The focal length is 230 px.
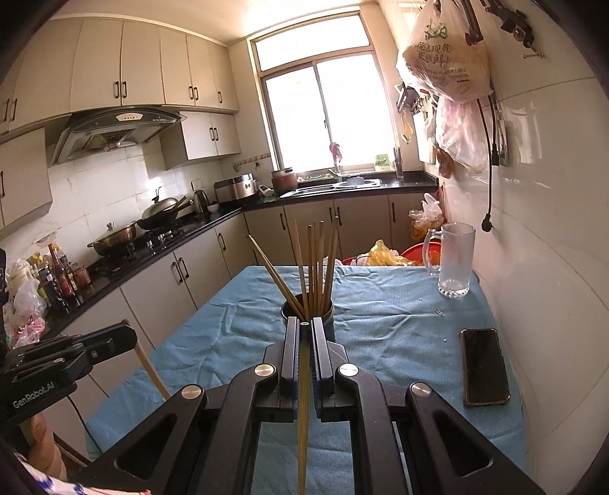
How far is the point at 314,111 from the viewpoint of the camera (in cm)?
185.9

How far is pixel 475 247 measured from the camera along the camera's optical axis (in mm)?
705

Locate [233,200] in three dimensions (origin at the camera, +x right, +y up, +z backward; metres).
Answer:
(-0.540, 0.502, -1.773)

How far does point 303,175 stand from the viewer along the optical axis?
2.186 metres

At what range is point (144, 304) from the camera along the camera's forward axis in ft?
3.218

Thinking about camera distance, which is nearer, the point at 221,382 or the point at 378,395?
the point at 378,395

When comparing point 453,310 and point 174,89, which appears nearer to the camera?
point 453,310

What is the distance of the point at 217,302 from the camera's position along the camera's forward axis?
61.6 centimetres

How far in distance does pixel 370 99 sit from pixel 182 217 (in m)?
1.973

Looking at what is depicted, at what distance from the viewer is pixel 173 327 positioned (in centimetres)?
114.8

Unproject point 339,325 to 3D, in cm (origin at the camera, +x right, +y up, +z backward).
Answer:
(7.7, -12.5, -45.4)

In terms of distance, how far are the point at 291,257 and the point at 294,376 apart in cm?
178.3

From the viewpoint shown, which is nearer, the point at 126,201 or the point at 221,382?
the point at 221,382

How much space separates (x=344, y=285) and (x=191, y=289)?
3.464 feet

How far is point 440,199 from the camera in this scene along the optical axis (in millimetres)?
1188

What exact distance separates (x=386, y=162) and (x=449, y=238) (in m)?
1.633

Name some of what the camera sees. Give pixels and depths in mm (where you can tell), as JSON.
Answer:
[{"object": "range hood", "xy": [118, 131]}, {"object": "black countertop", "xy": [213, 222], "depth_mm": 1478}]

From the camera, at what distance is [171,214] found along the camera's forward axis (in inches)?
53.01
